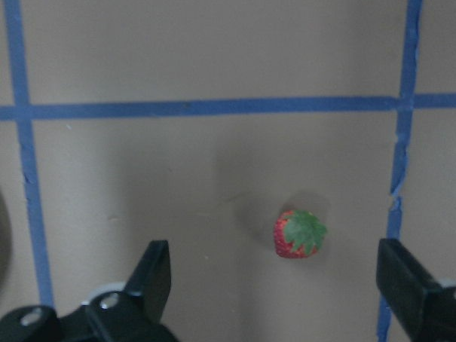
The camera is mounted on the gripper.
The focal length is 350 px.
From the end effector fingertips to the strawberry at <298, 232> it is 2.3 inches.
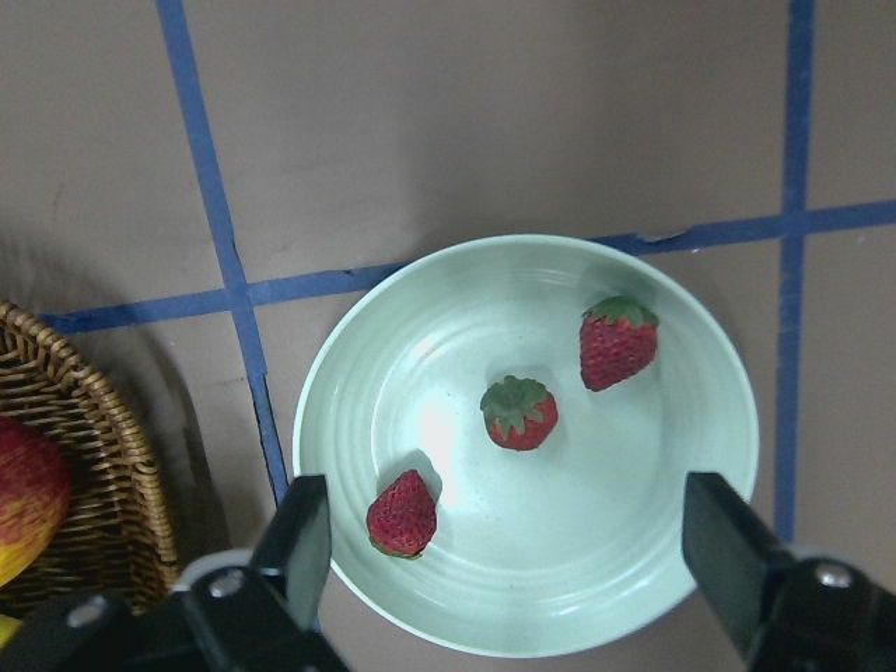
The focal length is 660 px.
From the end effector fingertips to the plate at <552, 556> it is 6.6 inches.
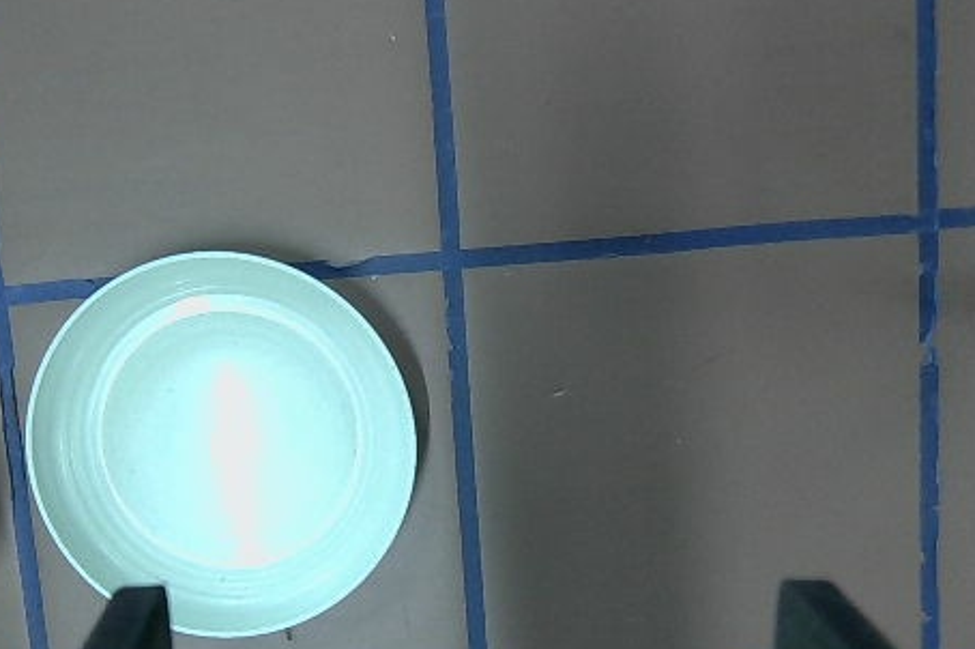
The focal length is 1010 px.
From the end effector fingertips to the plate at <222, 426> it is 14.9 inches.
